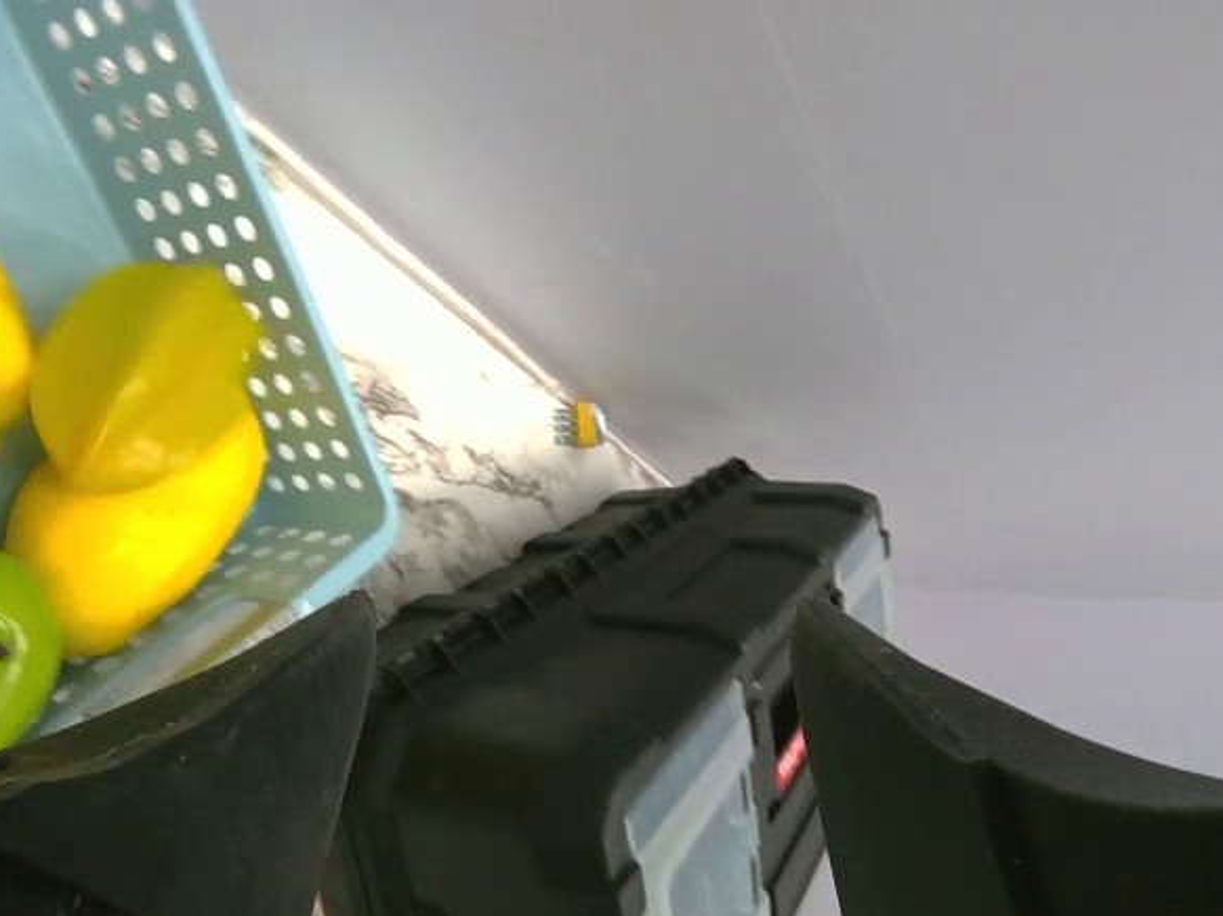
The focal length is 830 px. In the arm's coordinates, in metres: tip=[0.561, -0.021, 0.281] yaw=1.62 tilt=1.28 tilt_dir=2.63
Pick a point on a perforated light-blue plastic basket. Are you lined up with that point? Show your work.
Perforated light-blue plastic basket: at (95, 156)
Going straight down, the gripper lands at: (34, 601)
Error right in the picture ~ 0.029 m
Error up in the picture ~ 0.161 m
Picture right, in the arm's axes = (cos(yaw), sin(yaw)) = (cos(1.62), sin(1.62)) = (-0.049, 0.999)
Picture up, in the arm's axes = (-sin(yaw), cos(yaw)) = (-0.999, -0.049)
Move = error right * picture right + error up * picture up = 0.029 * (-0.049, 0.999) + 0.161 * (-0.999, -0.049) = (-0.162, 0.021) m
New position = tip + move = (0.561, -0.021) + (-0.162, 0.021) = (0.399, 0.000) m
Distance to move = sqrt((-0.162)**2 + 0.021**2) = 0.163 m
Lined up (within 0.02 m)? 0.163 >= 0.02, so no
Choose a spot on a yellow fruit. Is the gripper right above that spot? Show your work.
Yellow fruit: at (114, 557)
Going straight down, the gripper lands at: (34, 601)
Error right in the picture ~ 0.025 m
Error up in the picture ~ 0.013 m
Picture right, in the arm's axes = (cos(yaw), sin(yaw)) = (cos(1.62), sin(1.62)) = (-0.049, 0.999)
Picture up, in the arm's axes = (-sin(yaw), cos(yaw)) = (-0.999, -0.049)
Move = error right * picture right + error up * picture up = 0.025 * (-0.049, 0.999) + 0.013 * (-0.999, -0.049) = (-0.014, 0.024) m
New position = tip + move = (0.561, -0.021) + (-0.014, 0.024) = (0.547, 0.003) m
Distance to move = sqrt((-0.014)**2 + 0.024**2) = 0.028 m
Lined up (within 0.02 m)? 0.028 >= 0.02, so no
